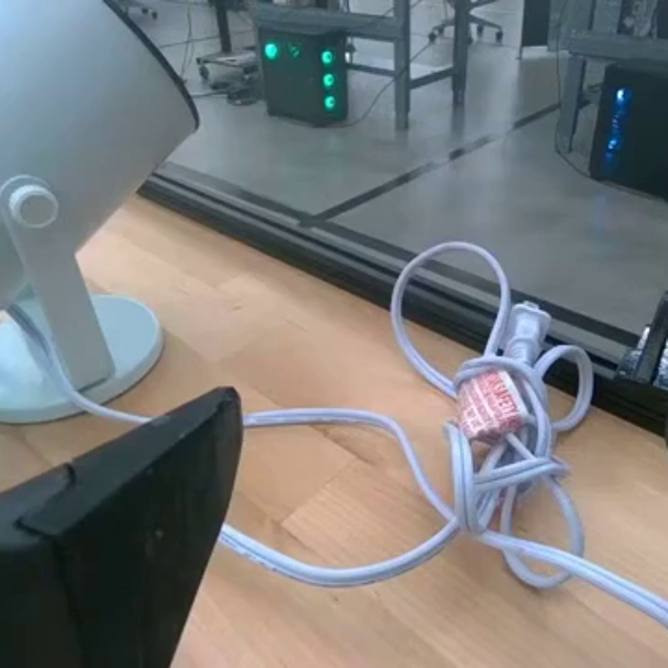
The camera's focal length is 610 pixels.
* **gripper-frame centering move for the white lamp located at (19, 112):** left: 16.2 centimeters / up: 5.6 centimeters
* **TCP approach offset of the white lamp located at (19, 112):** 15.9 centimeters
